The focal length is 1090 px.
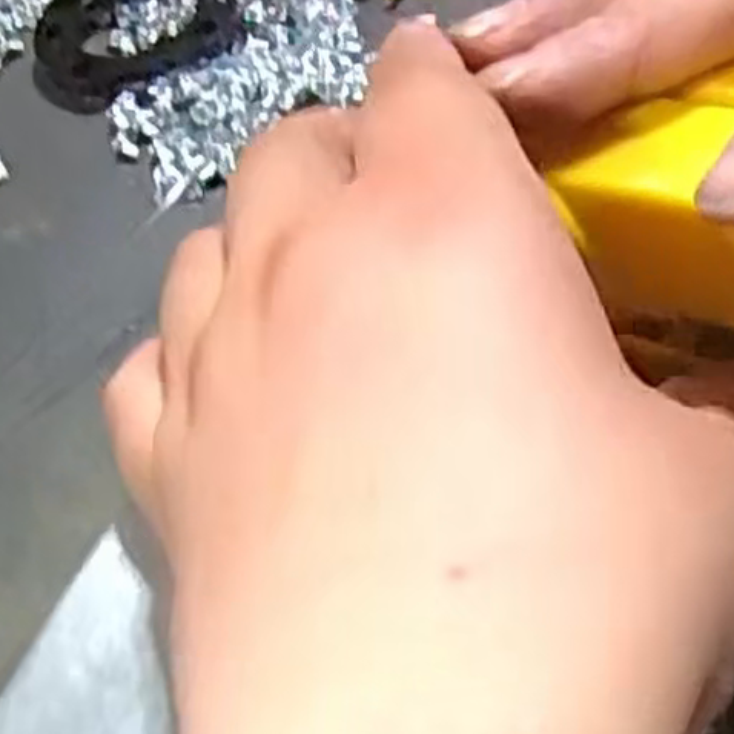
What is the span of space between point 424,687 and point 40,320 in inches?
7.14

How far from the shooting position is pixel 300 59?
30.4cm

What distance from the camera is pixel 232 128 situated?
0.289 metres

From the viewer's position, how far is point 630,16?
0.589 feet

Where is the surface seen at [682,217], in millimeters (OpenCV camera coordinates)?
(50, -24, 171)

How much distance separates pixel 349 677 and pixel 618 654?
26 millimetres

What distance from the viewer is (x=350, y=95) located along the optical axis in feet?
0.963

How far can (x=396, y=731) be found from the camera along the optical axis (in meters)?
0.097

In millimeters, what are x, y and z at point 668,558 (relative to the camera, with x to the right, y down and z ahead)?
(31, 20, 110)

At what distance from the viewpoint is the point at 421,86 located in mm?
163

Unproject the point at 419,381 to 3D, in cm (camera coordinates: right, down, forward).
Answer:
(0.6, 0.2, 11.7)

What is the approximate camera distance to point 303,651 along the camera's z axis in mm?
106

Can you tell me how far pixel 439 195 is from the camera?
137mm

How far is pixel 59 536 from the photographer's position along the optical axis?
213 mm

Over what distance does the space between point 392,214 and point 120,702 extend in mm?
84
